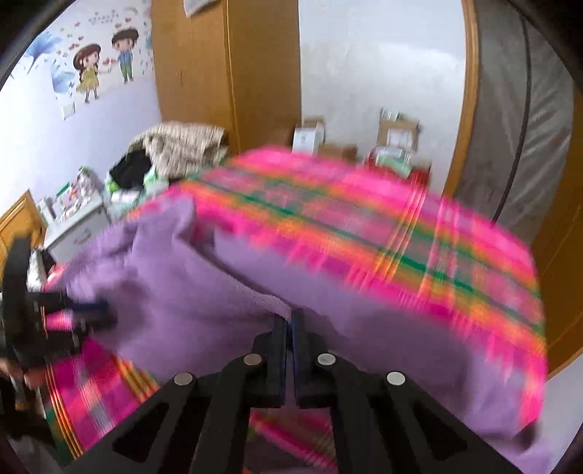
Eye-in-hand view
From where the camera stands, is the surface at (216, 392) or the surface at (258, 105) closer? surface at (216, 392)
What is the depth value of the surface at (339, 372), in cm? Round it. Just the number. 7
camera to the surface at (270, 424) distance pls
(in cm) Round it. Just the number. 14
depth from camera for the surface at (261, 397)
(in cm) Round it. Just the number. 7
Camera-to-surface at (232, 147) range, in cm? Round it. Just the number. 100
